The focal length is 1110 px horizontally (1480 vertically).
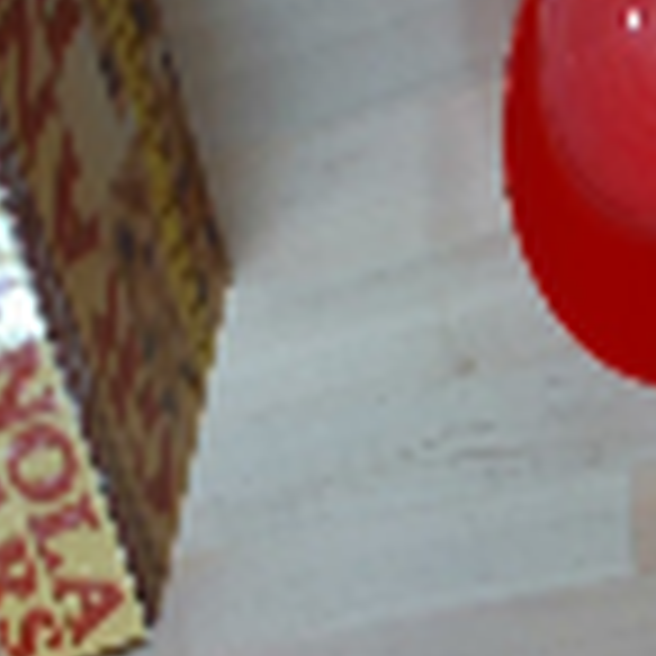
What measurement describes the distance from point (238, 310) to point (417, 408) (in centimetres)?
6.6

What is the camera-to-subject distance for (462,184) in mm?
350

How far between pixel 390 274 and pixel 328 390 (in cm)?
3.9

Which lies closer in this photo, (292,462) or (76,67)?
(76,67)

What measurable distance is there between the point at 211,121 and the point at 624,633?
20.6 centimetres

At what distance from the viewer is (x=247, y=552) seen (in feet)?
1.319

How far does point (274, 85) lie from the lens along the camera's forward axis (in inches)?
13.49

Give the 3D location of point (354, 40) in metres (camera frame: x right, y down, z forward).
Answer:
(0.008, -0.065, 0.336)

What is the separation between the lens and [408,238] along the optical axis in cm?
35.7

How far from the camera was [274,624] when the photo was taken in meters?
0.413

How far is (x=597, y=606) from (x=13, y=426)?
9.28 inches

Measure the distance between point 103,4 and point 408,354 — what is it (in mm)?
133

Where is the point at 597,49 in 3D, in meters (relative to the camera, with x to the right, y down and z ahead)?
(0.081, -0.063, 0.333)

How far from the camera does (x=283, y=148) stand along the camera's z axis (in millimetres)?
349

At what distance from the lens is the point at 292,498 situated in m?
0.393

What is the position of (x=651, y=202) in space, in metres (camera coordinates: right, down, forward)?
(0.102, -0.030, 0.347)

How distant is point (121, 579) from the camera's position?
0.258 m

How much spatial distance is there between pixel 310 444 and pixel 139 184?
0.110m

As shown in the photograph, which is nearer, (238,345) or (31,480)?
(31,480)

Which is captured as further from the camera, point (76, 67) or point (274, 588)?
point (274, 588)

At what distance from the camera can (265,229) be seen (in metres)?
0.359
